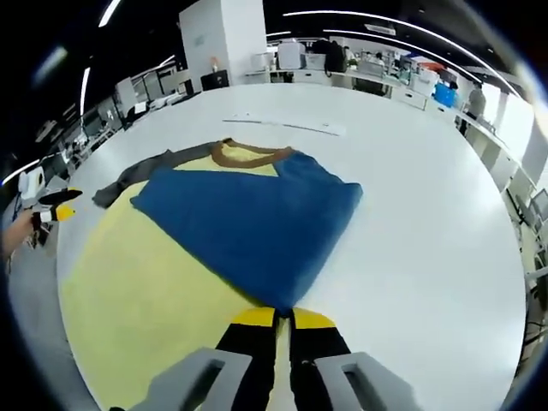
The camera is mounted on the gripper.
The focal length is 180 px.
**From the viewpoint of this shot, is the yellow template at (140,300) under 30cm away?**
Yes.

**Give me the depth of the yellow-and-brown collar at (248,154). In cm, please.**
About 25.3cm.

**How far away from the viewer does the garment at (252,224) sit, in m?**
Roughly 0.168m from the viewpoint.

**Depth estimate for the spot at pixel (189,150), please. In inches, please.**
I'd say 11.8in.

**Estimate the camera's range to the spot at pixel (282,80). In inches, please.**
83.2in, roughly.

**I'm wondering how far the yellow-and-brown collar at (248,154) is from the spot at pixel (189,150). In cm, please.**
approx 14.2cm

